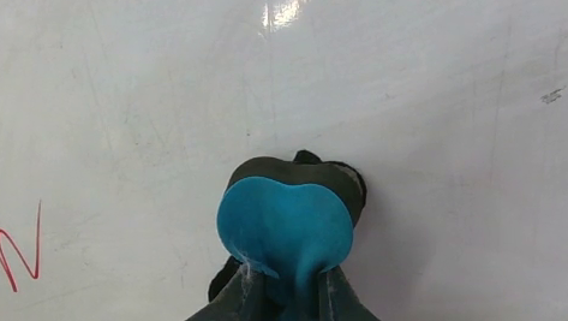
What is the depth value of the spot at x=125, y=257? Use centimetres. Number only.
16.7
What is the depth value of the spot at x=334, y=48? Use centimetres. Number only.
12.2
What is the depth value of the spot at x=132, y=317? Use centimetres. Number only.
17.8
